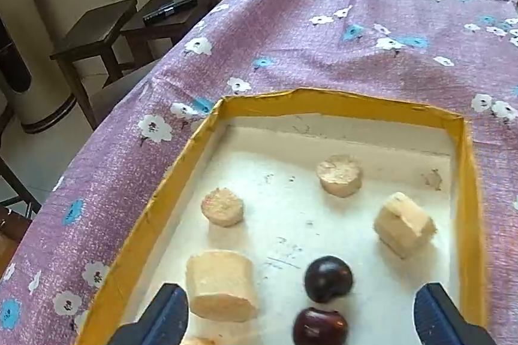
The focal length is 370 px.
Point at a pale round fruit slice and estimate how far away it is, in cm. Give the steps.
Location: (340, 174)
Opposite edges: (320, 183), (361, 168)
Apparent size = √((361 - 320)² + (183 - 168)²) = 44 px
Real size ≈ 3.0 cm
Distance from the camera = focal length · real size / apparent size = 370 · 3.0 / 44 = 25.2 cm
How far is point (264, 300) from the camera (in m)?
0.209
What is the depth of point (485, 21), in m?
0.408
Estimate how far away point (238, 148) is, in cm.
28.3
